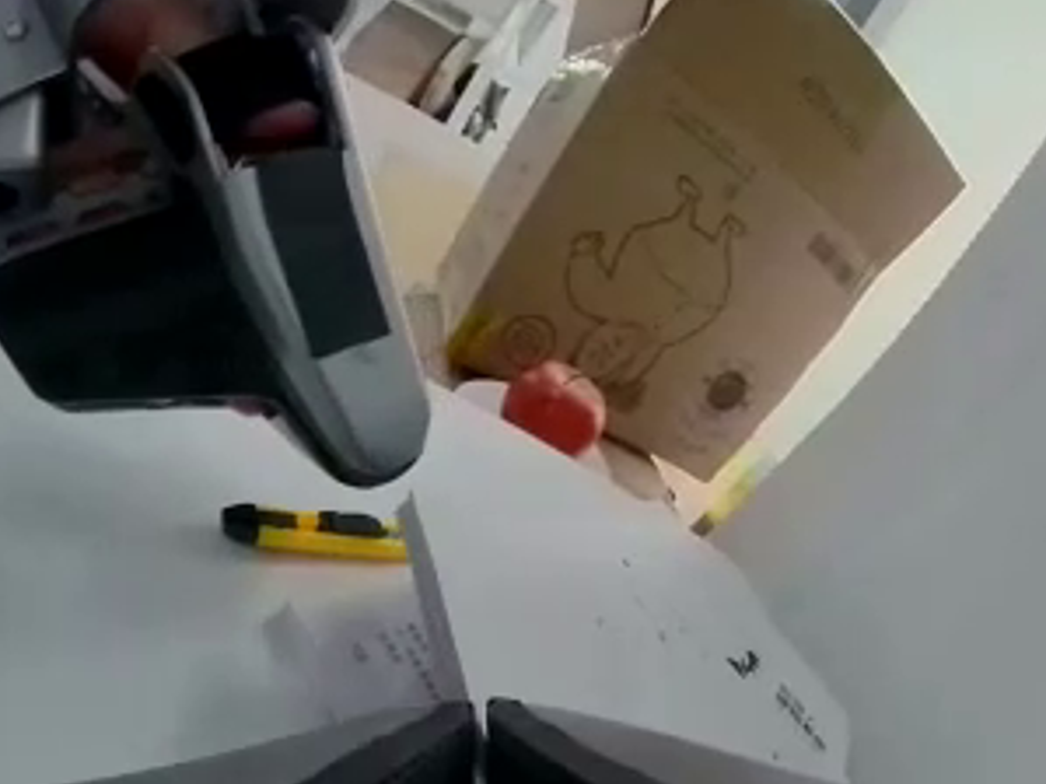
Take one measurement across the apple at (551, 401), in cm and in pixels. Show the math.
Actual span ≈ 7.4 cm
Edges: (513, 382), (603, 428)
Span in pixels = √((603 − 513)² + (428 − 382)²) = 101 px
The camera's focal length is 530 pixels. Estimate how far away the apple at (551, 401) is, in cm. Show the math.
Distance = focal length × actual span / span in pixels = 530 × 7.4 / 101 = 38.8 cm
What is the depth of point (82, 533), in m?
0.122
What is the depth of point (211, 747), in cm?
10.3
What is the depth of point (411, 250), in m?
1.171
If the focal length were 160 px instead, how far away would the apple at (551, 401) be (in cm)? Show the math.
Distance = focal length × actual span / span in pixels = 160 × 7.4 / 101 = 11.7 cm
